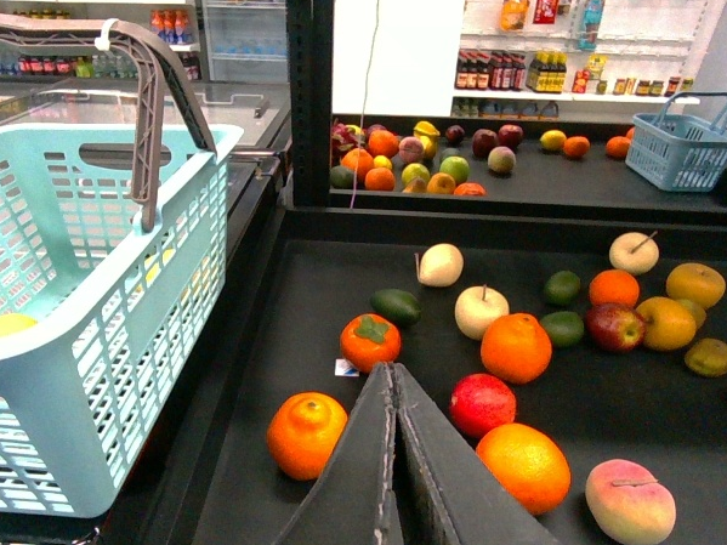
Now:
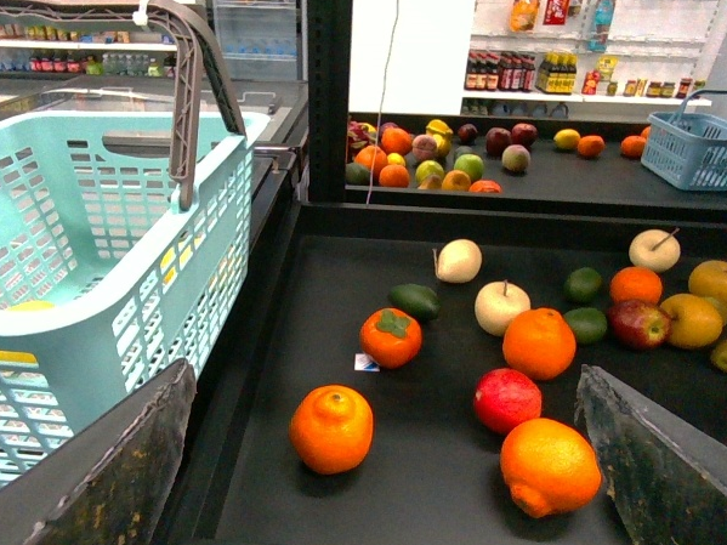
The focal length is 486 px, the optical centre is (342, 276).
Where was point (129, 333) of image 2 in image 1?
[91, 353]
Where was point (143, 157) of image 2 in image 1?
[120, 168]
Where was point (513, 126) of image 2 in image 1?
[500, 128]
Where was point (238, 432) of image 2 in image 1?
[217, 439]
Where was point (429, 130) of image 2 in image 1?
[416, 132]
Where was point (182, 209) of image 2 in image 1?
[145, 231]
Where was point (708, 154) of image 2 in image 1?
[690, 155]
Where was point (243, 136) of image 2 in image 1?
[212, 152]
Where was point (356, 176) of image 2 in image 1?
[341, 179]
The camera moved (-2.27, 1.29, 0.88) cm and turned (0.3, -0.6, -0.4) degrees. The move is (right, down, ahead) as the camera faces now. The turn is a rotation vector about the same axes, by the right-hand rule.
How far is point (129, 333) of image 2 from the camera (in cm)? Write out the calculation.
Match in image 1: (91, 353)
Lens distortion: small
With the camera's turn undone = (91, 353) rotated by (-0.3, 0.6, 0.4) degrees = (97, 353)
Disparity in x = 97 - 129 = -32 px
Pixels from centre = 97 - 342 = -245 px
Depth = (focal length × move right - pixels from centre × move ahead) / disparity = (486 × (-2.27) - (-245) × 0.88) / (-32) = (-1103.22 - (-215.6)) / (-32) = -887.62 / (-32) = 27.7 cm
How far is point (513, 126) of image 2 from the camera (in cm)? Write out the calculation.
Match in image 1: (500, 128)
Lens distortion: small
With the camera's turn undone = (500, 128) rotated by (-0.3, 0.6, 0.4) degrees = (506, 131)
Disparity in x = 506 - 513 = -7 px, too small to triangulate
Estimated depth ≈ 170.8 cm
